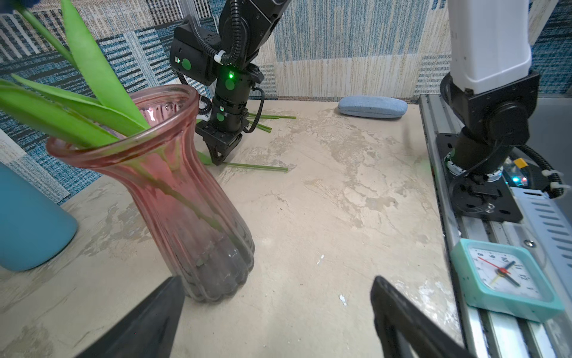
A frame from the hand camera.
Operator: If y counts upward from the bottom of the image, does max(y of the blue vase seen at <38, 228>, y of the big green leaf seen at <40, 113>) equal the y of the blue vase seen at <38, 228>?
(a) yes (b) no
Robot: b
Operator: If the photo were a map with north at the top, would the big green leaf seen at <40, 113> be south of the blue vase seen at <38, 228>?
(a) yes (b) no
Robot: b
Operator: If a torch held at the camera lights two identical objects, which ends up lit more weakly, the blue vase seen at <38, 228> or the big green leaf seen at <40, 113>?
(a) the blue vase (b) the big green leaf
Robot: a
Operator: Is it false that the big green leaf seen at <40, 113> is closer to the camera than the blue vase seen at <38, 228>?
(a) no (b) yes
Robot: a
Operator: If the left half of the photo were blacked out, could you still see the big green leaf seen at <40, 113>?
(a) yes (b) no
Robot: b
